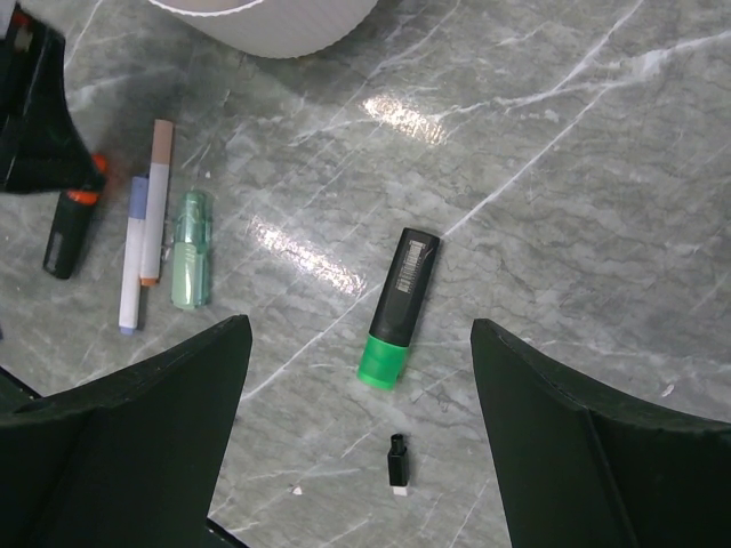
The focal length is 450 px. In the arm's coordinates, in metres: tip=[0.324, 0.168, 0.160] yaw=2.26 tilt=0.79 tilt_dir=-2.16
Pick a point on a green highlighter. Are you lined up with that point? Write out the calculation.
Green highlighter: at (409, 273)
Where the gripper would land if it went straight down: (428, 274)
Gap right in the picture ≈ -0.011 m
Gap up in the picture ≈ 0.000 m
Picture right, in the arm's axes = (cos(yaw), sin(yaw)) = (cos(2.26), sin(2.26)) = (-0.636, 0.772)
Picture up, in the arm's axes = (-sin(yaw), cos(yaw)) = (-0.772, -0.636)
Move = gap right × picture right + gap up × picture up = -0.011 × (-0.636, 0.772) + 0.000 × (-0.772, -0.636) = (0.007, -0.008) m
New position = tip + move = (0.324, 0.168) + (0.007, -0.008) = (0.331, 0.160) m
Length of the move = √(0.007² + (-0.008)²) = 0.011 m
Lined up (within 0.02 m)? 0.011 < 0.02, so yes
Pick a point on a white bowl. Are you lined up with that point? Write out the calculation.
White bowl: at (280, 29)
Where the gripper would land if it went straight down: (428, 274)
Gap right in the picture ≈ -0.068 m
Gap up in the picture ≈ 0.130 m
Picture right, in the arm's axes = (cos(yaw), sin(yaw)) = (cos(2.26), sin(2.26)) = (-0.636, 0.772)
Picture up, in the arm's axes = (-sin(yaw), cos(yaw)) = (-0.772, -0.636)
Move = gap right × picture right + gap up × picture up = -0.068 × (-0.636, 0.772) + 0.130 × (-0.772, -0.636) = (-0.057, -0.135) m
New position = tip + move = (0.324, 0.168) + (-0.057, -0.135) = (0.267, 0.033) m
Length of the move = √((-0.057)² + (-0.135)²) = 0.147 m
Lined up (within 0.02 m)? 0.147 ≥ 0.02, so no
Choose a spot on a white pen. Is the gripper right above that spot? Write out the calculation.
White pen: at (163, 128)
Where the gripper would land if it went straight down: (428, 274)
Gap right in the picture ≈ -0.191 m
Gap up in the picture ≈ 0.097 m
Picture right, in the arm's axes = (cos(yaw), sin(yaw)) = (cos(2.26), sin(2.26)) = (-0.636, 0.772)
Picture up, in the arm's axes = (-sin(yaw), cos(yaw)) = (-0.772, -0.636)
Move = gap right × picture right + gap up × picture up = -0.191 × (-0.636, 0.772) + 0.097 × (-0.772, -0.636) = (0.047, -0.209) m
New position = tip + move = (0.324, 0.168) + (0.047, -0.209) = (0.371, -0.041) m
Length of the move = √(0.047² + (-0.209)²) = 0.214 m
Lined up (within 0.02 m)? 0.214 ≥ 0.02, so no
